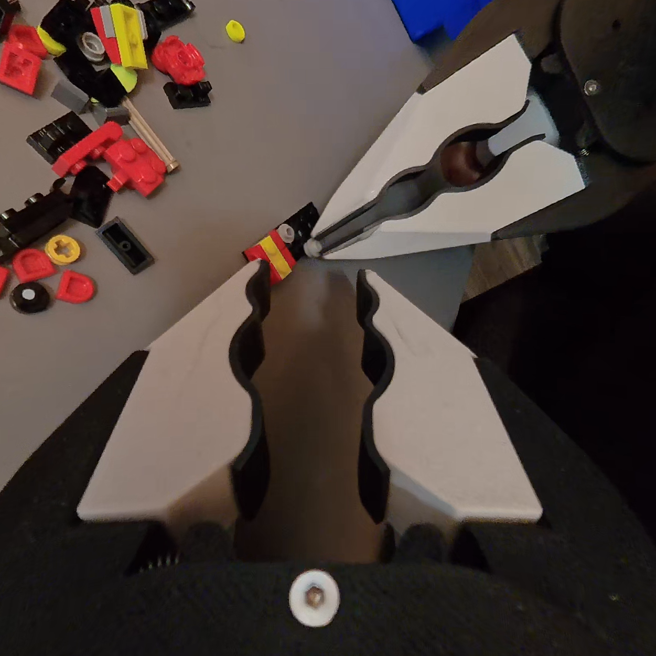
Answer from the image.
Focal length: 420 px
Which one is less deep in the scene, the spot at <508, 473> or the spot at <605, 326>?
[A] the spot at <605, 326>
[B] the spot at <508, 473>
B
How far off is the spot at <140, 272> from whoever took this picture?
[A] 0.128 m
[B] 0.210 m
A
Range to the spot at <511, 135>?
[A] 0.045 m
[B] 0.182 m
[C] 0.091 m
B
Does the spot at <605, 78> sit beyond the 0.4 m mark from the camera?
[A] Yes
[B] No
B
